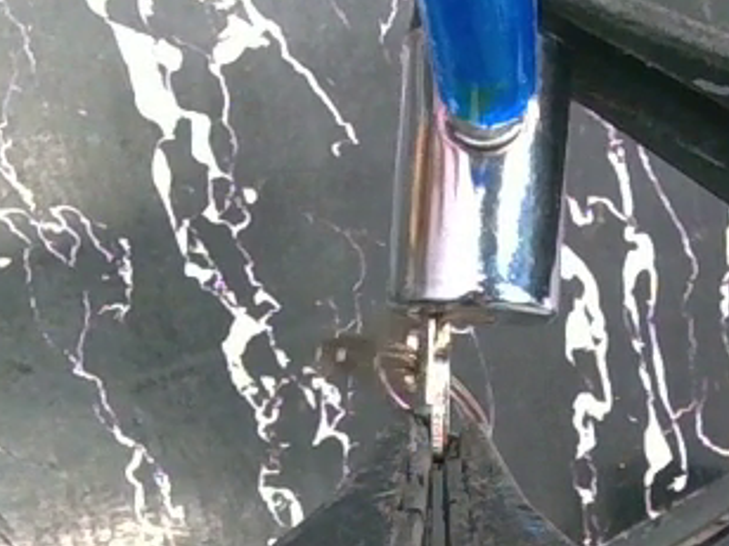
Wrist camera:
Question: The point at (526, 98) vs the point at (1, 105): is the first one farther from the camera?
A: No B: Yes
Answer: A

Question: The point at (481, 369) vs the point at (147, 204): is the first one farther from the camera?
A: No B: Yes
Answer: B

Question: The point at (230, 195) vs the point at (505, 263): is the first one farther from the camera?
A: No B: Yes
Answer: B

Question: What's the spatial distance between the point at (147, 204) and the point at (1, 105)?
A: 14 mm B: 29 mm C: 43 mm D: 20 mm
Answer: C

